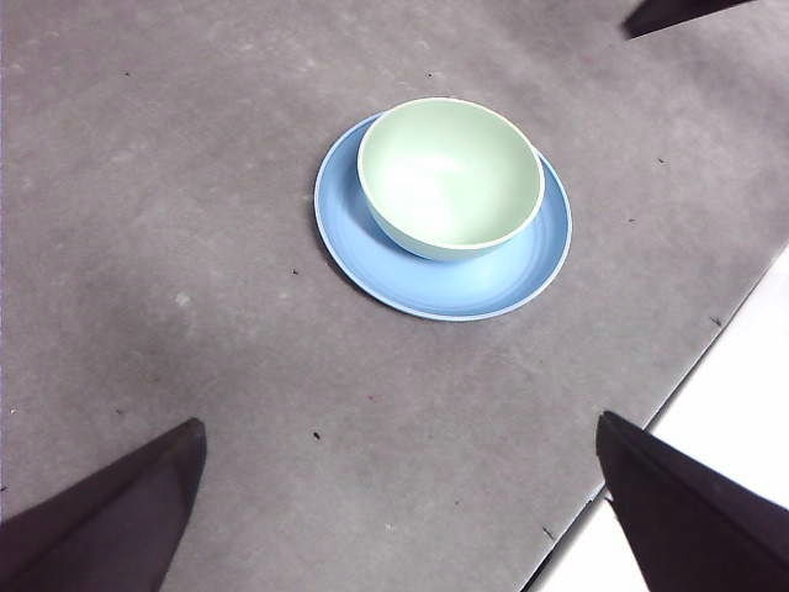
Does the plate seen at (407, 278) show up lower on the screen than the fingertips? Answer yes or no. no
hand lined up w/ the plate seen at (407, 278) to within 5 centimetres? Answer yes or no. no
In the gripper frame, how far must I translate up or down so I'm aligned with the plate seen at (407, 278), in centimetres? 6.3 centimetres down
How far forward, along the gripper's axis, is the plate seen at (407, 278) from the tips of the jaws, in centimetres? around 29.5 centimetres
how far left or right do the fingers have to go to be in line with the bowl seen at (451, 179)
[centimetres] 3.9 centimetres to the right
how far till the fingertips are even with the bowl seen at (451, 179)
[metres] around 0.366 metres
